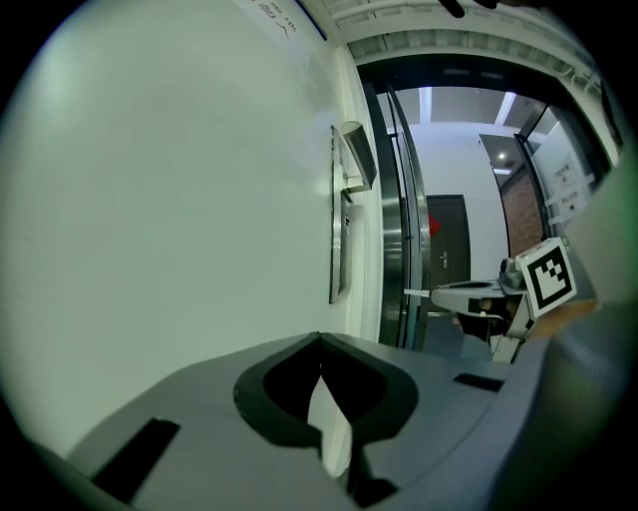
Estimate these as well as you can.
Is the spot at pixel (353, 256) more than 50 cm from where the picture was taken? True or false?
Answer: False.
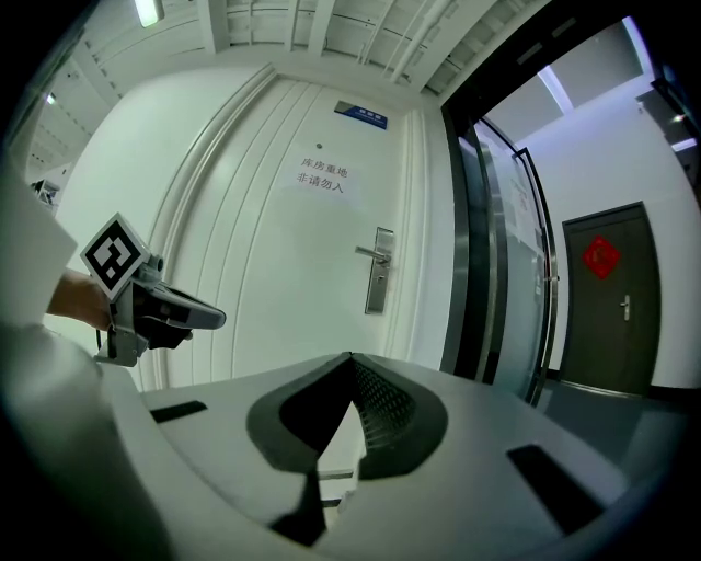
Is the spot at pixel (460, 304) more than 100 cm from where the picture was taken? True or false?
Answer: False.
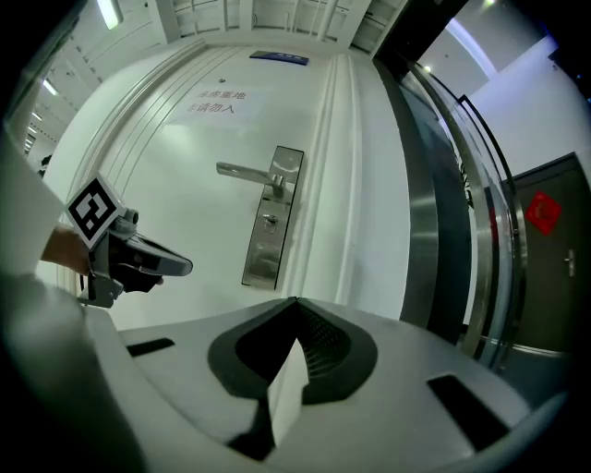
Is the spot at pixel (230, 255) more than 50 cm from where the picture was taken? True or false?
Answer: False.
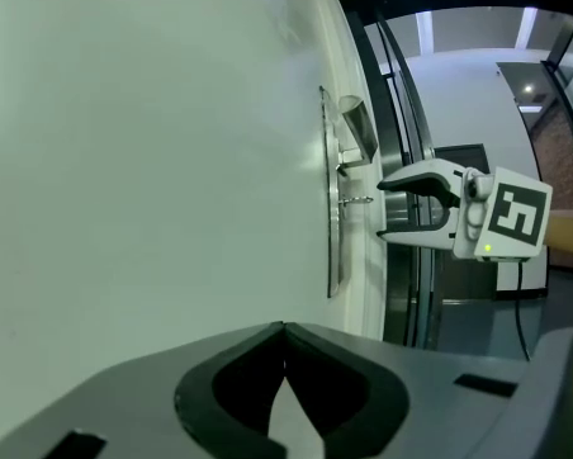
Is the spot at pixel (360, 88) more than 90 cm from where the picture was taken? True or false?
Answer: False.
